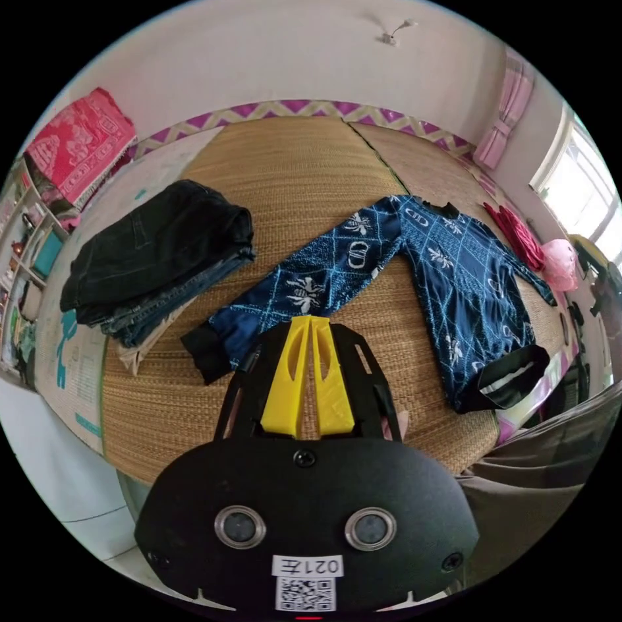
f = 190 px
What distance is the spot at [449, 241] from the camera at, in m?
0.442 meters
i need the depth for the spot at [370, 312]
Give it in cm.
33.9 centimeters
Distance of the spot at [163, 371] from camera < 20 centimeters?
No
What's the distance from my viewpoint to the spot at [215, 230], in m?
0.255 meters
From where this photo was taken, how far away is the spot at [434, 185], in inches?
24.3 inches
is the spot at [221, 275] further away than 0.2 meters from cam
Yes
